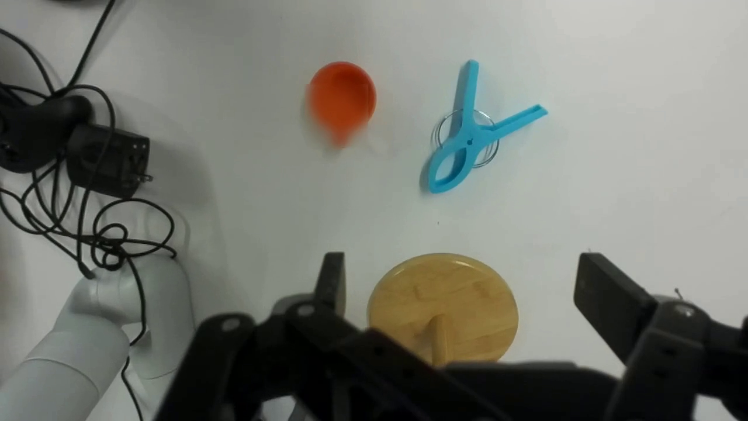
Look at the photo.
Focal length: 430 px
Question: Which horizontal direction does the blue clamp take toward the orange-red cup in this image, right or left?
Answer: left

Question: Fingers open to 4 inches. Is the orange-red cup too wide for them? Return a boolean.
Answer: False

